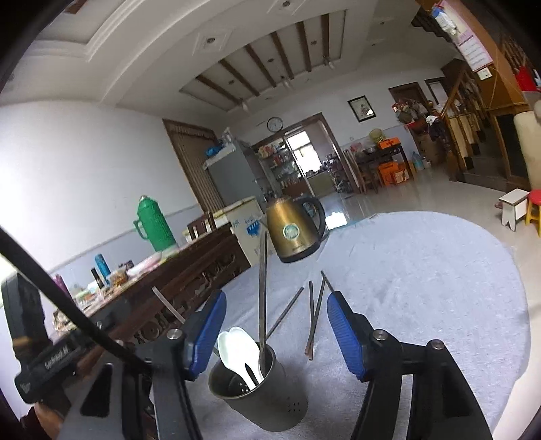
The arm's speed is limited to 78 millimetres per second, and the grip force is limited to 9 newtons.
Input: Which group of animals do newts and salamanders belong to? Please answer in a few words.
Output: The amphibians
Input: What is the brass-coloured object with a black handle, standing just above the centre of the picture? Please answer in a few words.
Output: A brass-coloured kettle
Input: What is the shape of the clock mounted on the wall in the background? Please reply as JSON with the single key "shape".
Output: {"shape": "round"}
Input: Could you work out the distance between the brass kettle at (294,229) and the green thermos at (154,223) in inches? Say it as you would aloud.
Output: twenty-eight inches
Input: Is the brass kettle at (294,229) nearer to the camera than the cup at (260,396), or the other way round?
Output: the cup
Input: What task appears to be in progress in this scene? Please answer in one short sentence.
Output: Thin sticks and utensils appear to be being gathered into a dark grey cup.
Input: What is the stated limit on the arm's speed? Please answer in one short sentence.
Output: The arm's speed is limited to 78 millimetres per second.
Input: Measure how far the dark wood sideboard at (189,271) and the chopstick at (262,291) are from each other. [inches] Say it as you would aloud.
Output: twenty-four inches
